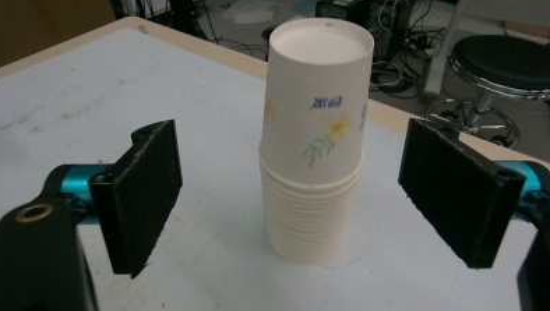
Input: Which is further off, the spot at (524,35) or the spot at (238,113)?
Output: spot at (524,35)
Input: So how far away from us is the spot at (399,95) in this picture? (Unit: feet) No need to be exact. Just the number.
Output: 5
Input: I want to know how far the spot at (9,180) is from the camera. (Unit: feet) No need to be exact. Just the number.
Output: 1
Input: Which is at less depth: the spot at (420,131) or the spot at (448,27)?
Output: spot at (420,131)
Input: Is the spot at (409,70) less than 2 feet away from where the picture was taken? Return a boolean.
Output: False
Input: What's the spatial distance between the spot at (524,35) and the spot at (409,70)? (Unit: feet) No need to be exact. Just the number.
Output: 3
